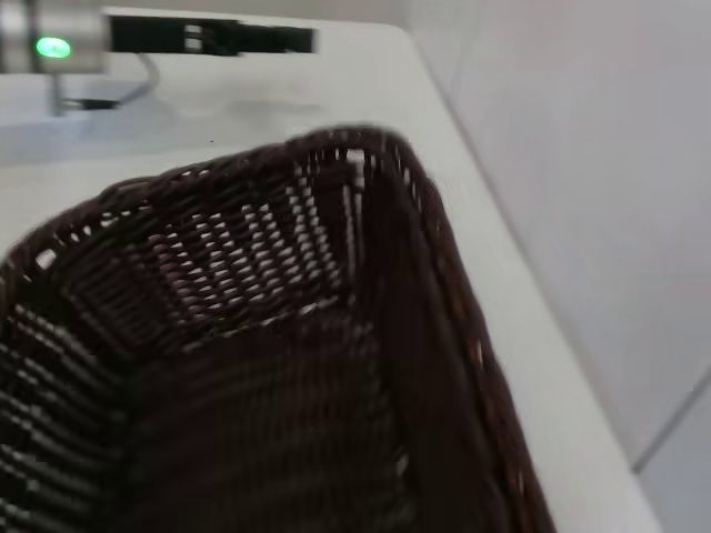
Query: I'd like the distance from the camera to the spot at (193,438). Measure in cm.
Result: Around 41.4 cm.
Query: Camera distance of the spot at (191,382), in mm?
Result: Around 441 mm.
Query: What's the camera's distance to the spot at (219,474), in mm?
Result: Around 399 mm.
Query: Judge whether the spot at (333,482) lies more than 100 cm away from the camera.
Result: No.
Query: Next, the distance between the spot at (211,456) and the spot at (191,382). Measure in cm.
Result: Around 5.6 cm.
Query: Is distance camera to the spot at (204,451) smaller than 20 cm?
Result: No.
